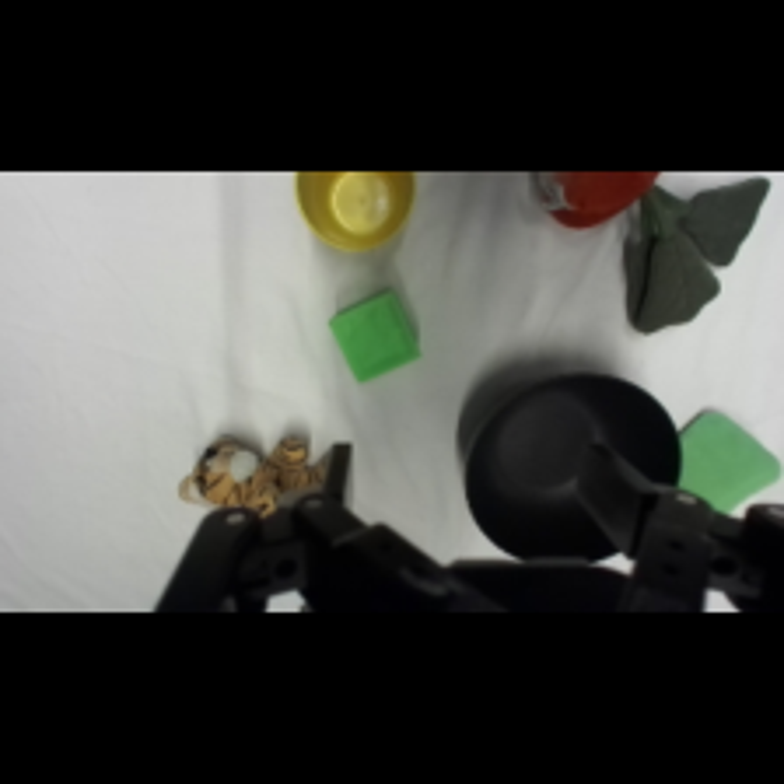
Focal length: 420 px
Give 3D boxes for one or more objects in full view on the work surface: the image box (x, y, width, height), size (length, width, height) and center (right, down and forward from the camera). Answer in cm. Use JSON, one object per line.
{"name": "dark green leaf", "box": [634, 234, 87, 98], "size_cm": [7.2, 5.7, 4.3], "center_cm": [22.6, -8.6, 34.3]}
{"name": "dark green leaf", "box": [623, 238, 31, 84], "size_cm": [6.3, 0.9, 3.5], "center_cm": [20.0, -9.0, 34.6]}

